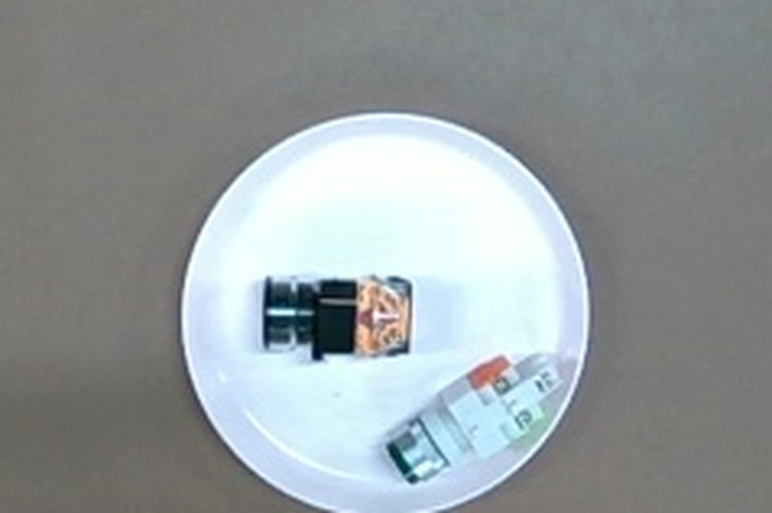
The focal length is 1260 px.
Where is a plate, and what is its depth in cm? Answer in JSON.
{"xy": [371, 199], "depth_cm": 57.6}
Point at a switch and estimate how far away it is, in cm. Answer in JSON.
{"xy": [478, 417], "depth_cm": 55.9}
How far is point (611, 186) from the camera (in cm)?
57.4
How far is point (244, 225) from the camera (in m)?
0.58
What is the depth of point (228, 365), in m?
0.59
